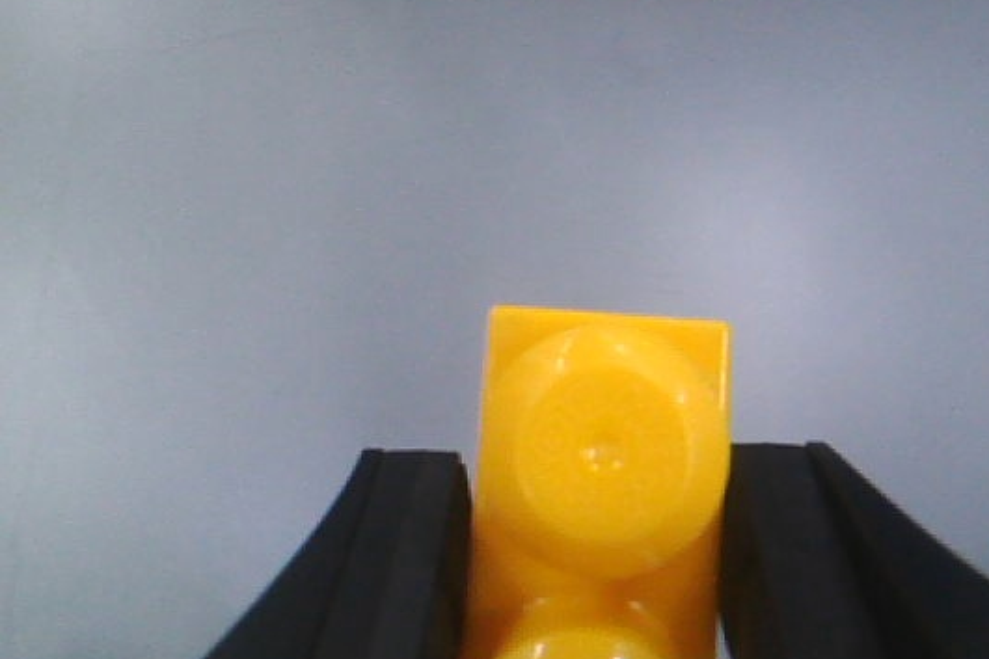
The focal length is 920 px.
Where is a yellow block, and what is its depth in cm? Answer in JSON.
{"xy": [604, 453], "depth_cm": 10.1}
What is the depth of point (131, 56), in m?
1.254
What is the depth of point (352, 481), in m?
0.119
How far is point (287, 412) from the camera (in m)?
1.080
